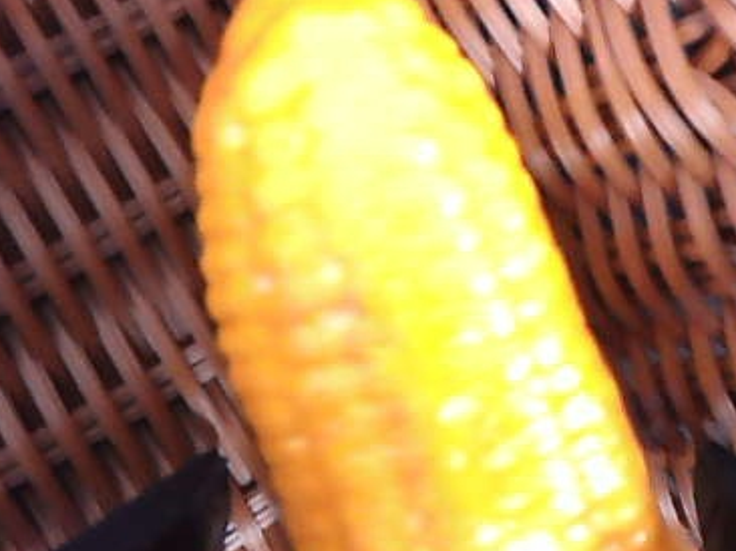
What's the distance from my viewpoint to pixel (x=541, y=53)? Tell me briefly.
About 11.6 cm.
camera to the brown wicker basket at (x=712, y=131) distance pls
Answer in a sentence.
The camera is 10.6 cm from the brown wicker basket at (x=712, y=131).
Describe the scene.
A bright yellow ear of corn fills the middle of the view, partly overexposed and a little blurry. Behind it is brown woven wicker, and dark shapes show at the lower left and lower right edges.
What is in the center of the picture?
A yellow ear of corn
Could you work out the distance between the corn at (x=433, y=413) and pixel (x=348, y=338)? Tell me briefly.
About 1.2 cm.
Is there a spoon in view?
No, there is no spoon in view.
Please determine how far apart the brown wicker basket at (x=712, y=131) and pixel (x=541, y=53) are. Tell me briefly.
Close to 2.4 cm.
